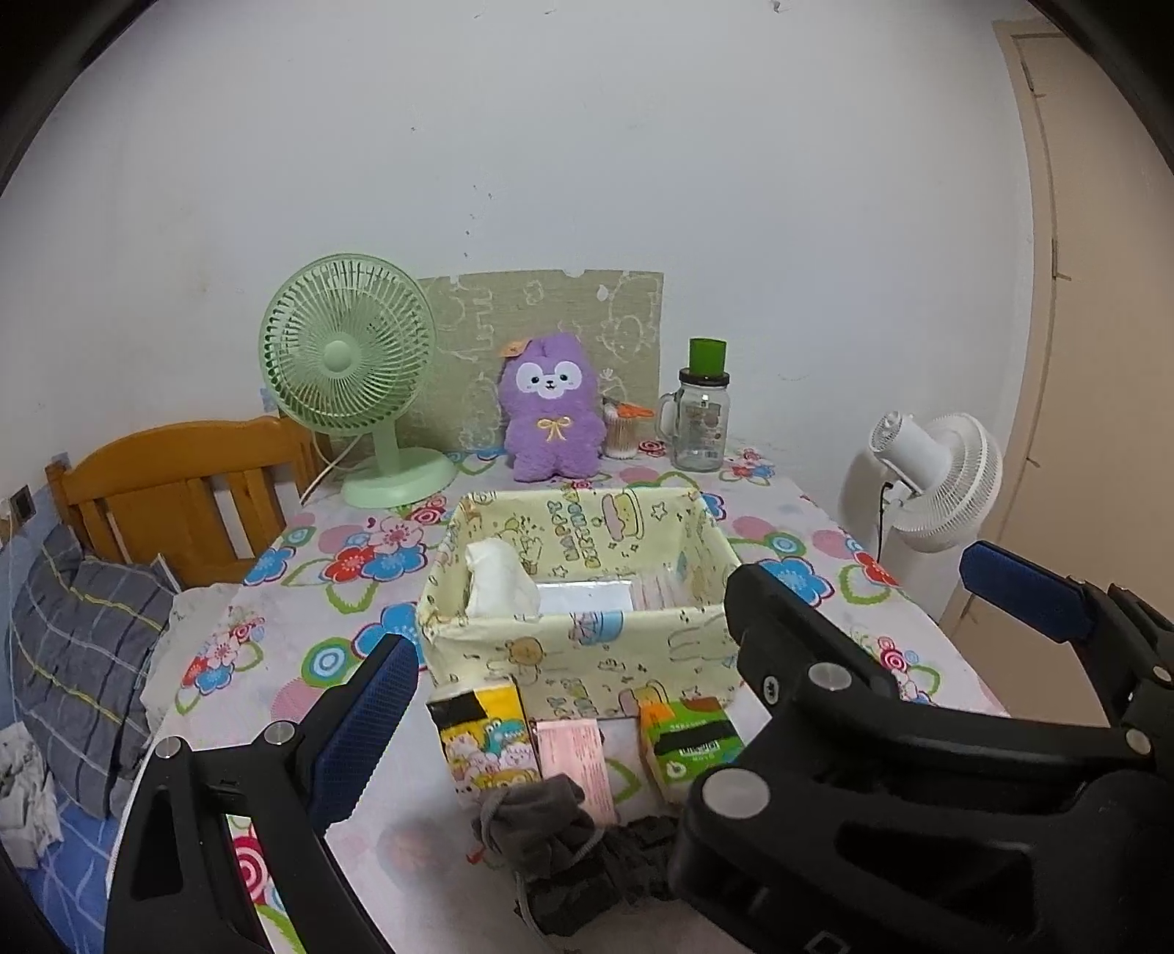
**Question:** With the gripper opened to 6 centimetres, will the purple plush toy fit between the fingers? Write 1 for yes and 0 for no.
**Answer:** 0

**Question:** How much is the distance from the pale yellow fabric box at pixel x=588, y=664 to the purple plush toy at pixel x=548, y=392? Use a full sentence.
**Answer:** Taking depth into account, the pale yellow fabric box at pixel x=588, y=664 and the purple plush toy at pixel x=548, y=392 are 42.9 centimetres apart.

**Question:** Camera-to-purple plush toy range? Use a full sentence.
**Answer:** The distance between the camera and the purple plush toy comes out to 59.4 centimetres.

